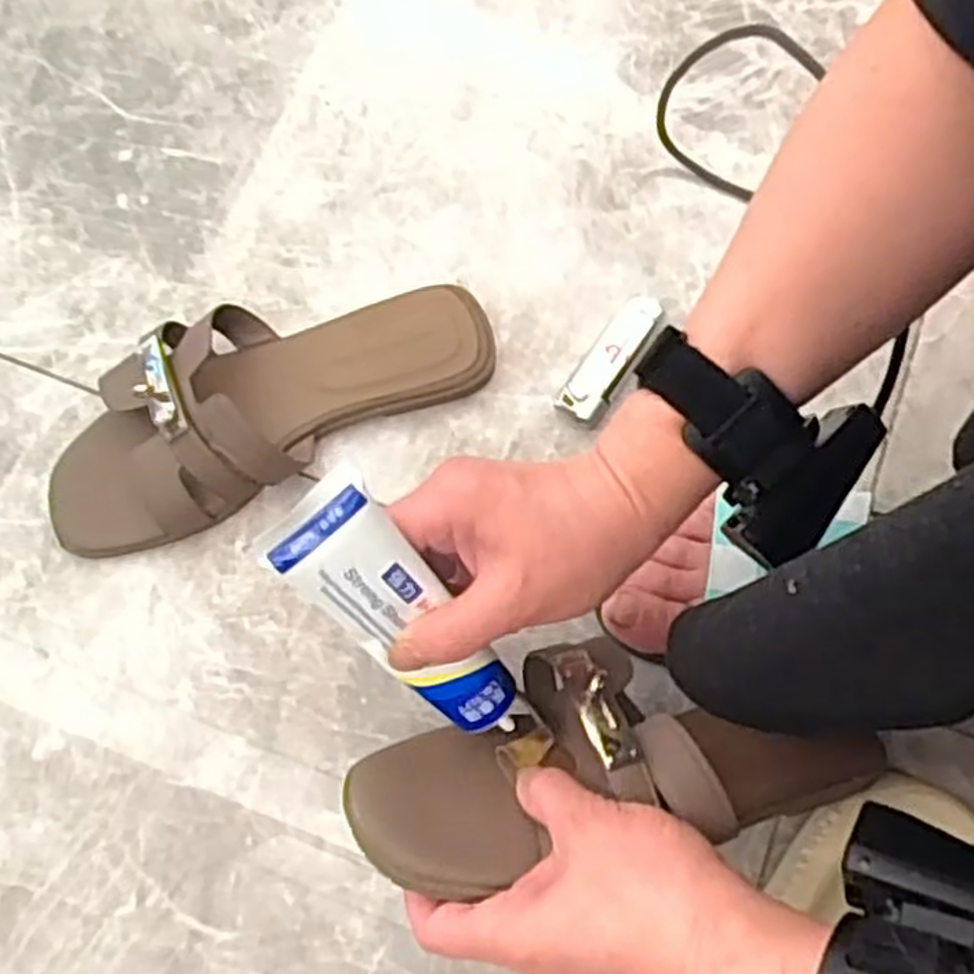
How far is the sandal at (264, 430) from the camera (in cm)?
46.3
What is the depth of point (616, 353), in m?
0.483
